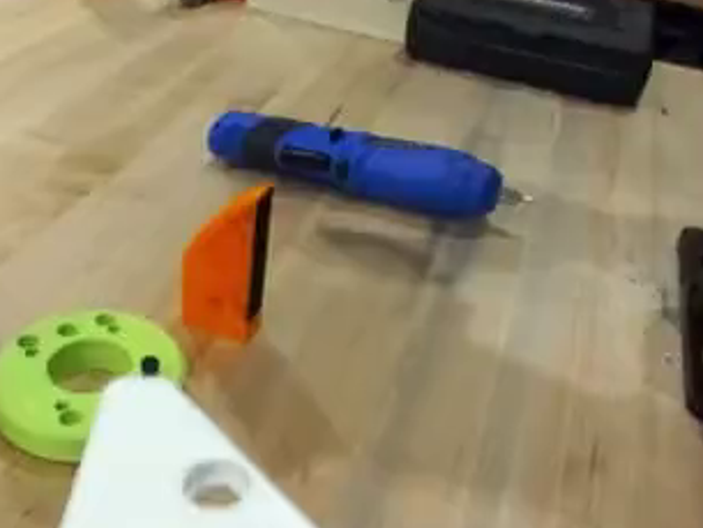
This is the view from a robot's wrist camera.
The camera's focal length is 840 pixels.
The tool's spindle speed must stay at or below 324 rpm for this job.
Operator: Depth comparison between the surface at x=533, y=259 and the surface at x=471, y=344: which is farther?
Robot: the surface at x=533, y=259
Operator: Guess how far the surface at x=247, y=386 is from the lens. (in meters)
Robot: about 0.416 meters
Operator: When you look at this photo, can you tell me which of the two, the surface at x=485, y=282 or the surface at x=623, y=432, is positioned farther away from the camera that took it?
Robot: the surface at x=485, y=282
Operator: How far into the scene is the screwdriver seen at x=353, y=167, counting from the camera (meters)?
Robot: about 0.562 meters
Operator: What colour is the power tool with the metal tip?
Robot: It is blue with some black parts.
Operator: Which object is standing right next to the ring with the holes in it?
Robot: The orange piece with a black edge
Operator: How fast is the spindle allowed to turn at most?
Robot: 324 rpm
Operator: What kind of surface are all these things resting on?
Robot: They are on a light brown wooden tabletop.
